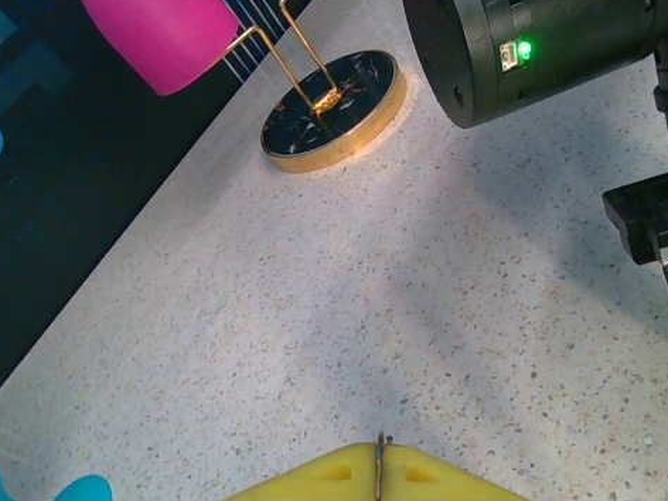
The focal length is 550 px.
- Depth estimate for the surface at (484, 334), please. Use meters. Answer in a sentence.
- The estimated depth of the surface at (484, 334) from the camera is 0.310 meters.
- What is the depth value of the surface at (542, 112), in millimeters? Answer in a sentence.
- The surface at (542, 112) sits 403 millimeters from the camera.
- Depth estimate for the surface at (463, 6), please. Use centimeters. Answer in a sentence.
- From the lens, the surface at (463, 6) is about 13.8 centimeters away.
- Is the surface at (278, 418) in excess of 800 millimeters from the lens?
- No
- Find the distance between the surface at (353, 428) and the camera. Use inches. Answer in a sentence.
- The z-distance from the camera to the surface at (353, 428) is 12.5 inches.
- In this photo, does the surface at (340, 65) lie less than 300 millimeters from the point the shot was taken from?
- No
